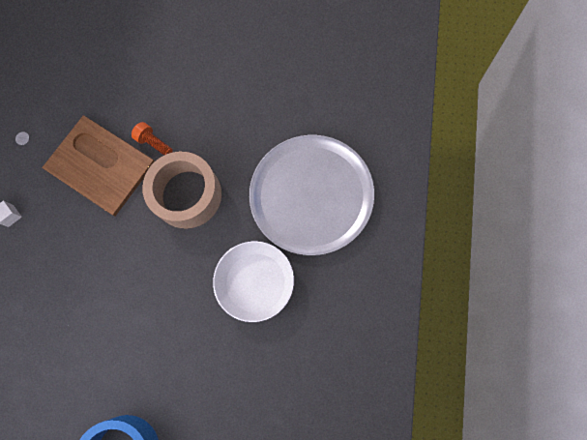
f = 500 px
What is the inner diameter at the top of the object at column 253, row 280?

~110mm

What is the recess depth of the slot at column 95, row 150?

~7mm

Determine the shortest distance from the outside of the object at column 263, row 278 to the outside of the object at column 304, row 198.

~8mm

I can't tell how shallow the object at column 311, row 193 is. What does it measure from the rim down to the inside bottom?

~12mm

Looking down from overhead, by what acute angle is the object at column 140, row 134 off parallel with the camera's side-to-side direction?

~37 degrees

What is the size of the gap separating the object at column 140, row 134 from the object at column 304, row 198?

~132mm

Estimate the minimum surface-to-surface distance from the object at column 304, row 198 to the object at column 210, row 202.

~45mm

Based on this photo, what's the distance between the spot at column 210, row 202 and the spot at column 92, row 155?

~221mm

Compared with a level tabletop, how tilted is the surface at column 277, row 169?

~1 degree

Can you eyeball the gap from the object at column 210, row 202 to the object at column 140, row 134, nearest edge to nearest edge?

~13mm

